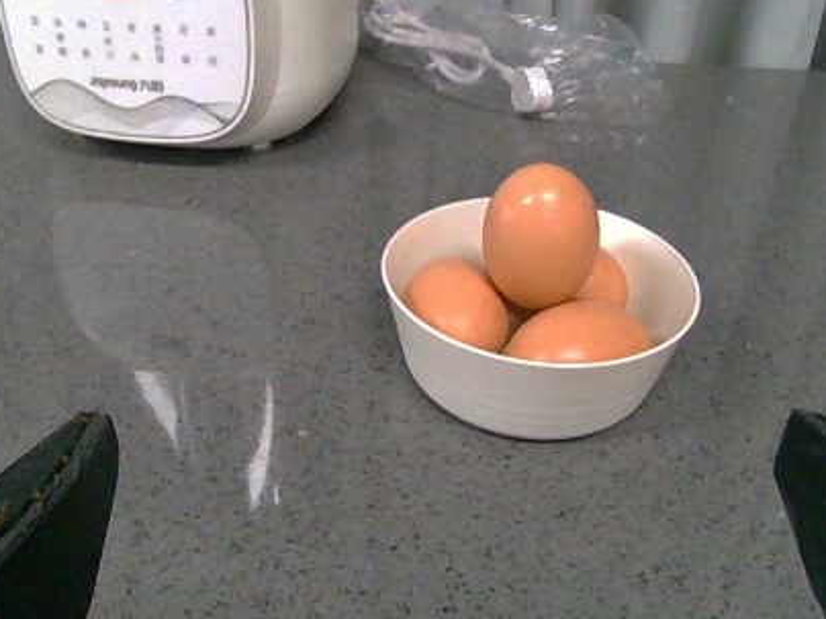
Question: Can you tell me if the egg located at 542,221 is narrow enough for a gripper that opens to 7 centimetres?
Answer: yes

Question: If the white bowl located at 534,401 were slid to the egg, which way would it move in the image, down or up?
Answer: up

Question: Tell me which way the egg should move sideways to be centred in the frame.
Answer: left

